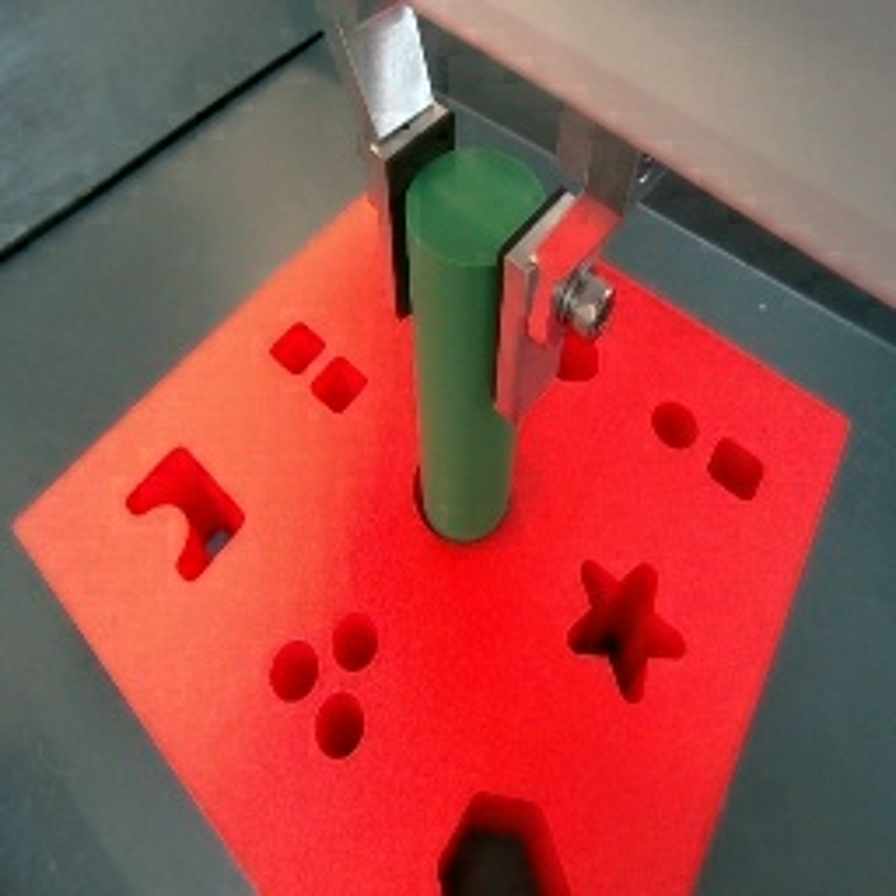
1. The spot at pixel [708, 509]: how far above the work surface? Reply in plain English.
Relative to the work surface, the height of the spot at pixel [708, 509] is 4.9 centimeters.
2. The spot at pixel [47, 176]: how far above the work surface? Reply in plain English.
Measured up from the work surface, the spot at pixel [47, 176] is at 1.5 centimeters.
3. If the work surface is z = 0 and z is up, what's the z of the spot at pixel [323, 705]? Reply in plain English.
The spot at pixel [323, 705] is 4.9 centimeters above the work surface.
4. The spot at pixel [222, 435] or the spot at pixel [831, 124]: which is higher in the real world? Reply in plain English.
Of the spot at pixel [222, 435] and the spot at pixel [831, 124], the spot at pixel [831, 124] is higher.
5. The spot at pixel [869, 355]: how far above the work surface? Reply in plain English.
The spot at pixel [869, 355] is 0.0 centimeters above the work surface.
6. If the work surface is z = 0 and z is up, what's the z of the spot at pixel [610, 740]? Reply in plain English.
Relative to the work surface, the height of the spot at pixel [610, 740] is 4.9 centimeters.
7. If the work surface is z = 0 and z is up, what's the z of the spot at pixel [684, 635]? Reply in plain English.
Measured up from the work surface, the spot at pixel [684, 635] is at 5.0 centimeters.
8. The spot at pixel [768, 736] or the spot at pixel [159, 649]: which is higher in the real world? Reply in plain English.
The one that's higher is the spot at pixel [159, 649].
